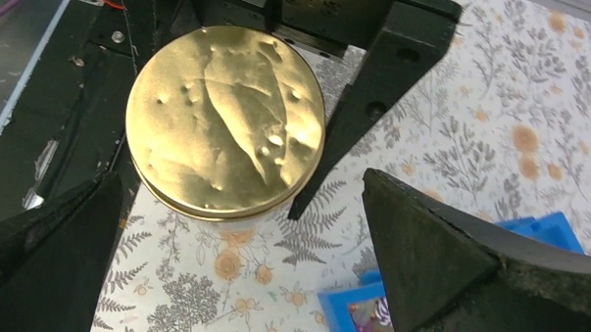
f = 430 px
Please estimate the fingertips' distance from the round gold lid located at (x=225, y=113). roughly 1.4 inches
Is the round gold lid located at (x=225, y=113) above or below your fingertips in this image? above
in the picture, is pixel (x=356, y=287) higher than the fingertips no
